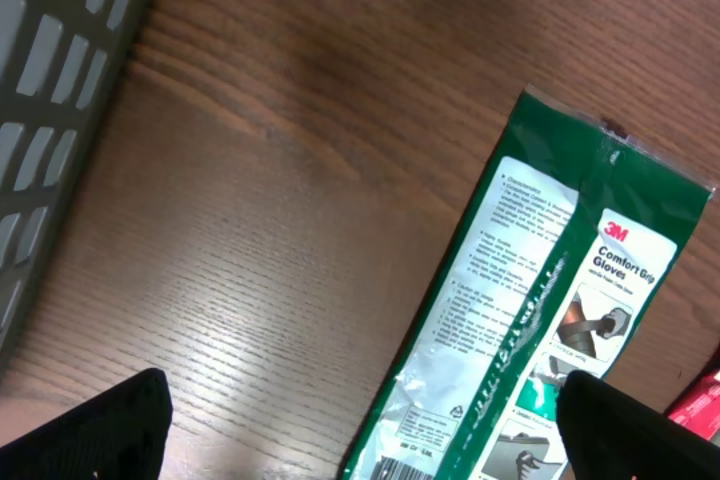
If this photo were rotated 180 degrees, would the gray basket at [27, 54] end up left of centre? No
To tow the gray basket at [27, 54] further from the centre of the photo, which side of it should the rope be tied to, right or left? Left
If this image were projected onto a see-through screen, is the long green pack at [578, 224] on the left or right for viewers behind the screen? Left
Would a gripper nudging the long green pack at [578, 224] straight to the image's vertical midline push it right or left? Left
